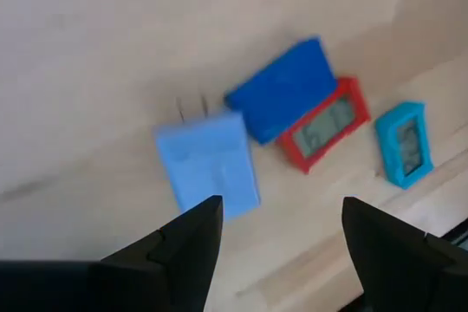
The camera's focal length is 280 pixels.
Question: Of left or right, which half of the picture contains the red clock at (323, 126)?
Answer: right

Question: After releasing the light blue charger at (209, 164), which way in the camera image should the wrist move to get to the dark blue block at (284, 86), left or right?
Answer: right

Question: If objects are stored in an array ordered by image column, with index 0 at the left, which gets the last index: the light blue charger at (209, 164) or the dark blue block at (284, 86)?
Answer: the dark blue block

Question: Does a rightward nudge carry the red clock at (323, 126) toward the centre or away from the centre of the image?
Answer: away from the centre

